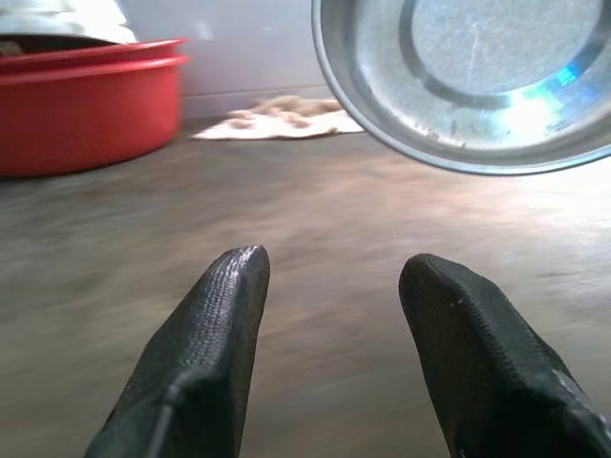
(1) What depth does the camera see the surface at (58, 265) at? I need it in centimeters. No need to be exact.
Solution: 20 centimeters
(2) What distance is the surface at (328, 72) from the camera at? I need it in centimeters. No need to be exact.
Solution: 15 centimeters
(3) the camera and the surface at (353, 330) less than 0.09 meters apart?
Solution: no
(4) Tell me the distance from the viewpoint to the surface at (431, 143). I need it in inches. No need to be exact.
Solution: 6 inches
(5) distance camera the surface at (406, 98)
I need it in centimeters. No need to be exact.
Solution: 17 centimeters
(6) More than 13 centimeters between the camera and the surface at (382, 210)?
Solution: yes
